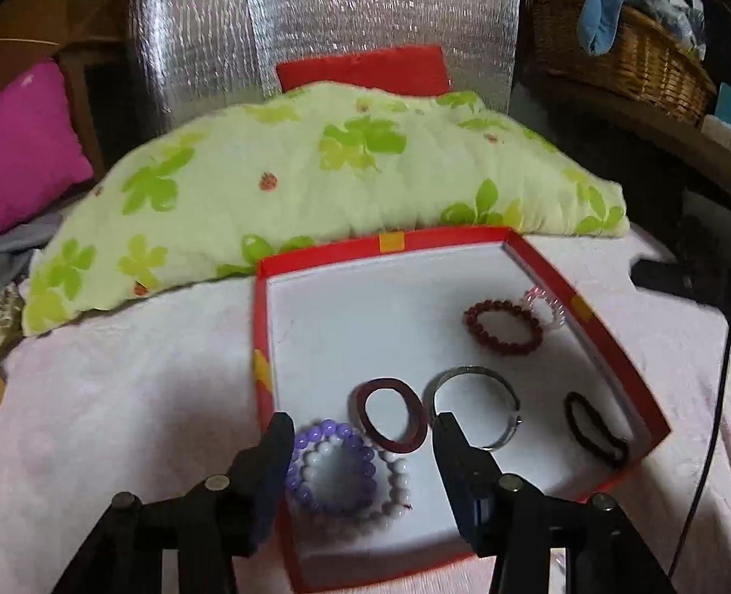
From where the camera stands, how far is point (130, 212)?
0.913 feet

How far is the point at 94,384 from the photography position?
21.7 cm

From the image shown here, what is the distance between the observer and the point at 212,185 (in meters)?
0.293

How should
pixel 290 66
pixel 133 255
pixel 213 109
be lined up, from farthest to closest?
pixel 213 109 > pixel 290 66 > pixel 133 255

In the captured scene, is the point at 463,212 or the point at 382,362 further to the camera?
the point at 463,212

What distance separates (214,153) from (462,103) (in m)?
0.472

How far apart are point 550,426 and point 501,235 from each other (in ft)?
0.721

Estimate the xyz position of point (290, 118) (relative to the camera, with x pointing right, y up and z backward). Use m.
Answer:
(-0.091, 0.225, -0.359)

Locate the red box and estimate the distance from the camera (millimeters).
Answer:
(624, 365), 199 millimeters

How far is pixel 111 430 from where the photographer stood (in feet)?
0.603

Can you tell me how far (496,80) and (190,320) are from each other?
0.942 meters

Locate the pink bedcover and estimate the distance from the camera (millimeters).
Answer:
(120,398), 208 millimeters

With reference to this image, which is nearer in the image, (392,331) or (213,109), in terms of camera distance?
(392,331)

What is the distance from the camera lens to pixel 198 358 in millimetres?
243

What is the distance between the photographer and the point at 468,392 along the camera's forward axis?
211mm

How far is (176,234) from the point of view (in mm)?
282

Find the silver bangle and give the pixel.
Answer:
[474, 398]

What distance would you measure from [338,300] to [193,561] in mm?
244

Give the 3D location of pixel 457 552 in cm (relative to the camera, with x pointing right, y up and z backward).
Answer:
(5.0, -13.4, -13.1)

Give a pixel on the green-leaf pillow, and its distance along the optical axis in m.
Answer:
(318, 183), 0.304 m

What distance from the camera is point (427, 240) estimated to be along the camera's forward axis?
327 mm
